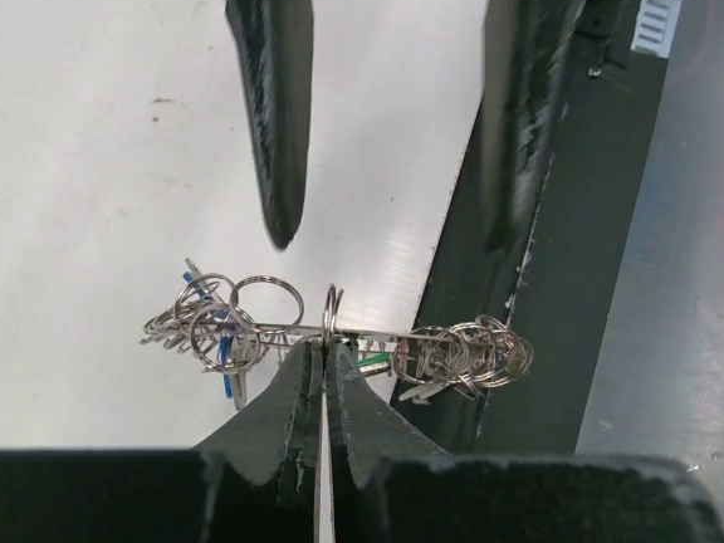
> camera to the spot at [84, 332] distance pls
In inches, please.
Roughly 15 inches from the viewpoint.
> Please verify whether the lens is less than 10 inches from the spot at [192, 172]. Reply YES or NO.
NO
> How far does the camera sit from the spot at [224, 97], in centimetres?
That's 42 centimetres.
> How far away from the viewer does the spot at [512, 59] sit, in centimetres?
Somewhere near 9 centimetres.
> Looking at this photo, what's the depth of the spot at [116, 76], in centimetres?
That's 42 centimetres.
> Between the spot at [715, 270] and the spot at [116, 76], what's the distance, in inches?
About 19 inches.
